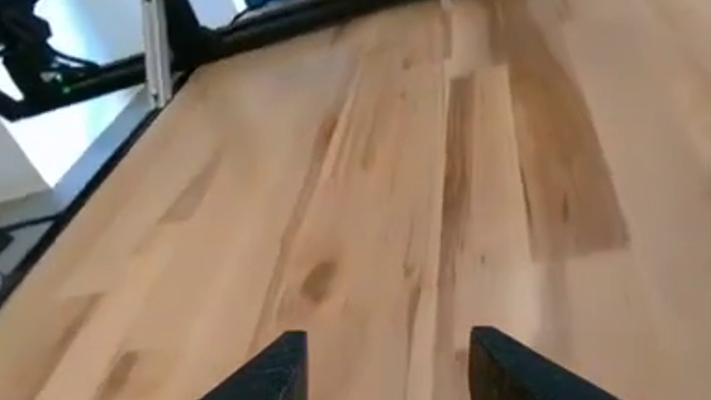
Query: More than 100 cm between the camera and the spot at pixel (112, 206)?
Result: no
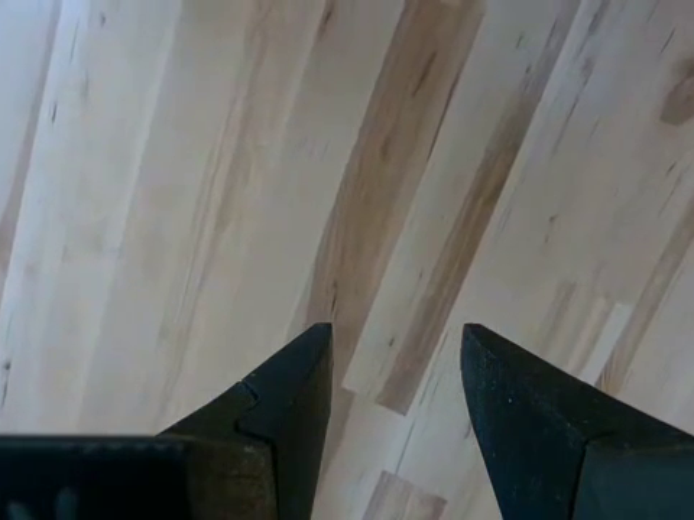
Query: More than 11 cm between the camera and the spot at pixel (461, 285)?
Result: yes
